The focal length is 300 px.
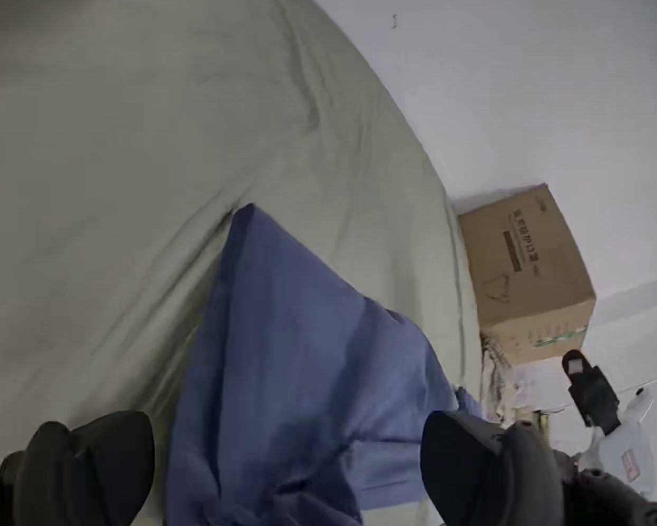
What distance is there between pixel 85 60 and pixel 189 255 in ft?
0.476

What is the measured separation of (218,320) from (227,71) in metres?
0.220

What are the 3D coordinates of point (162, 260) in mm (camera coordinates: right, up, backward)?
(-80, 2, -130)

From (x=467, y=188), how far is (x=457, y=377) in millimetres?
993

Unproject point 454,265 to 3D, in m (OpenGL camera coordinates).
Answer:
(0.371, -0.004, -0.836)

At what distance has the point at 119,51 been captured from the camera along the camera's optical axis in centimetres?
13.5

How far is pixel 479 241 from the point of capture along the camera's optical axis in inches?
49.70

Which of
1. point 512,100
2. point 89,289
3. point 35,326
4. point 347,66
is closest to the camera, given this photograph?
point 35,326

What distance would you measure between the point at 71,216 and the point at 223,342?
9.3cm

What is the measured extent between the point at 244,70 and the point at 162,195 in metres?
0.186

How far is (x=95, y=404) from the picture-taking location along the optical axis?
82 millimetres

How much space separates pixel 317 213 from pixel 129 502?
243 mm

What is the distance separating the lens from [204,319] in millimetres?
134

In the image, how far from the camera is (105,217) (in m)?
0.110

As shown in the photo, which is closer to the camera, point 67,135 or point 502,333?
point 67,135

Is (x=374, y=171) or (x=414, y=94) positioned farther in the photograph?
(x=414, y=94)

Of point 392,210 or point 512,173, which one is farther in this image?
point 512,173

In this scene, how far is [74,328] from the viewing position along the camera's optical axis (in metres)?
0.086

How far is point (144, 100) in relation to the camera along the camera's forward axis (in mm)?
145

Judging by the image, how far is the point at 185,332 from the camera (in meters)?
0.128

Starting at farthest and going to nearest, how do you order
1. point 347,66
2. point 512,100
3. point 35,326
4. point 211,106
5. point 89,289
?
1. point 512,100
2. point 347,66
3. point 211,106
4. point 89,289
5. point 35,326

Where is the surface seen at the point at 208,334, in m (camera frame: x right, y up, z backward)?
(-0.056, -0.034, -0.131)

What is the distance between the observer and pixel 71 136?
102 millimetres
